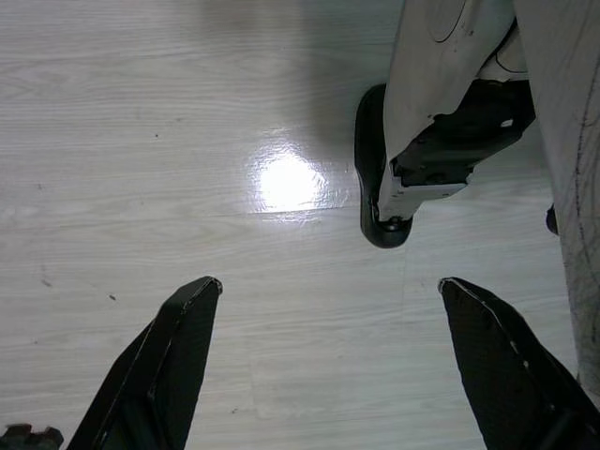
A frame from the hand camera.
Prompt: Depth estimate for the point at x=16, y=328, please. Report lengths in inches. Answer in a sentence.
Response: From the viewpoint of this photo, the point at x=16, y=328 is 21.3 inches away.

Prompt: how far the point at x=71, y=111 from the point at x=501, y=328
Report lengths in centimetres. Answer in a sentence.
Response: Measured in 3D, the distance from the point at x=71, y=111 to the point at x=501, y=328 is 49.3 centimetres.

